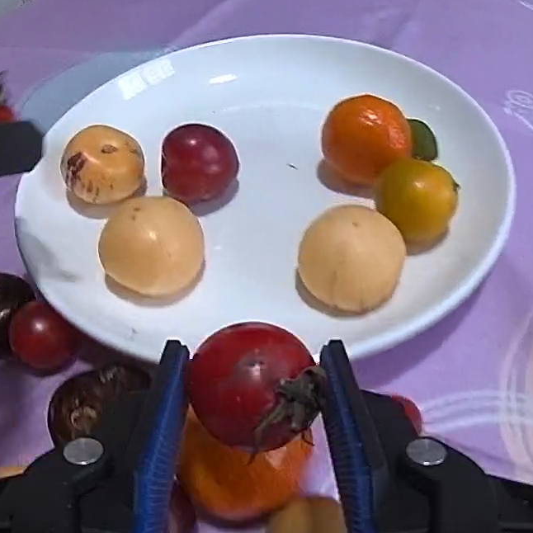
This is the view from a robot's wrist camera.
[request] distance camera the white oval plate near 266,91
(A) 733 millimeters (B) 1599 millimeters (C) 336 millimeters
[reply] C
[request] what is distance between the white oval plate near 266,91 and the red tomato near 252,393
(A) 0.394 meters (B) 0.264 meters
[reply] B
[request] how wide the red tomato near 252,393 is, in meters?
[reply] 0.030 meters.
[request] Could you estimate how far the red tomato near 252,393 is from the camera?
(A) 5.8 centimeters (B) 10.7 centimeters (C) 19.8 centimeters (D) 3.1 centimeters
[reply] B
